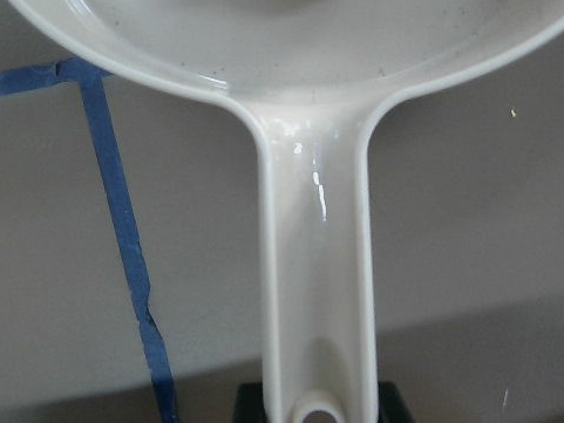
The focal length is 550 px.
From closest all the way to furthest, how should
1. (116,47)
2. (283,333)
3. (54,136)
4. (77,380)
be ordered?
(283,333), (116,47), (54,136), (77,380)

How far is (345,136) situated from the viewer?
0.531 feet

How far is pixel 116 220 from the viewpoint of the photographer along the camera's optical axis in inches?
9.55

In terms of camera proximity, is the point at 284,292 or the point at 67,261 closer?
the point at 284,292

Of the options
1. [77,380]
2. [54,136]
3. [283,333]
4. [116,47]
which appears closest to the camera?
[283,333]

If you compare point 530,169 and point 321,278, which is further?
point 530,169

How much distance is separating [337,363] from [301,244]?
0.04m

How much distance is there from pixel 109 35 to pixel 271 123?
86 millimetres

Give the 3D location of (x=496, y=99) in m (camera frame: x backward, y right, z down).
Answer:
(-0.232, 0.090, -0.047)

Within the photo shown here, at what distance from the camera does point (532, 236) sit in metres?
0.24

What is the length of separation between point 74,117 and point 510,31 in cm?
17.5

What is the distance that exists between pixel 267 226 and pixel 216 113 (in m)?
0.09

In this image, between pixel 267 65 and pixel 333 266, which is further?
pixel 267 65

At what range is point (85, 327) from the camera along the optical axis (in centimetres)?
25.2

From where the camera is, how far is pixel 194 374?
0.839ft

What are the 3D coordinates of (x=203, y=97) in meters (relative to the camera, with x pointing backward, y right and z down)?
(-0.170, -0.024, -0.035)

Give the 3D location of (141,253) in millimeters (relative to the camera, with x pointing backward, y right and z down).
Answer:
(-245, -64, 19)

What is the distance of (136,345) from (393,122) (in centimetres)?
15.4

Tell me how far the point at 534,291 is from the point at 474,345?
36 mm

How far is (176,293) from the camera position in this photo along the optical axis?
0.25m

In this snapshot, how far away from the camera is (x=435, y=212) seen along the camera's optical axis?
241 millimetres

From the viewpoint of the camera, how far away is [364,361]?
14.6 cm

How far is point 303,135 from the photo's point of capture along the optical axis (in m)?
0.16
